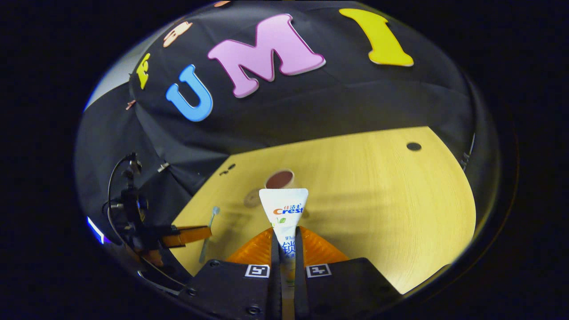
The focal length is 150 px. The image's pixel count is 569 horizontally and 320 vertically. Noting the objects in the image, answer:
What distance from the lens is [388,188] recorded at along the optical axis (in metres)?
0.273

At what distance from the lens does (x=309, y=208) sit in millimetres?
339

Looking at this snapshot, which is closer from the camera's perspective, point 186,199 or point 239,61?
point 239,61

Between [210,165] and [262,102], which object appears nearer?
[262,102]

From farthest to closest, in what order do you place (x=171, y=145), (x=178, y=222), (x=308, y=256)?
(x=171, y=145)
(x=178, y=222)
(x=308, y=256)

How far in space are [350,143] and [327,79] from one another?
0.274 metres

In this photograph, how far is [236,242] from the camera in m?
0.325

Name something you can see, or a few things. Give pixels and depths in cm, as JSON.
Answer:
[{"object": "toothpaste", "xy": [284, 209], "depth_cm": 12.3}]

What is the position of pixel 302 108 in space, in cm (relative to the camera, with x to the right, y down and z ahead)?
(6.4, -23.2, 48.4)

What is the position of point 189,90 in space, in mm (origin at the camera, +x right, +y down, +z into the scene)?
(-451, -395, 471)

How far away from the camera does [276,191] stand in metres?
0.131

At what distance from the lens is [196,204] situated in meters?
0.604

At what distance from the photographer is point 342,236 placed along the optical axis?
23.6 cm

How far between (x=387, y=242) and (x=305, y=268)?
228 millimetres

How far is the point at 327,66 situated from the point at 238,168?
669 mm

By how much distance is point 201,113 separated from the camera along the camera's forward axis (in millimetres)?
585

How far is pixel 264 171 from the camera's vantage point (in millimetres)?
588

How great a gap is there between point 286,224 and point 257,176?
474mm
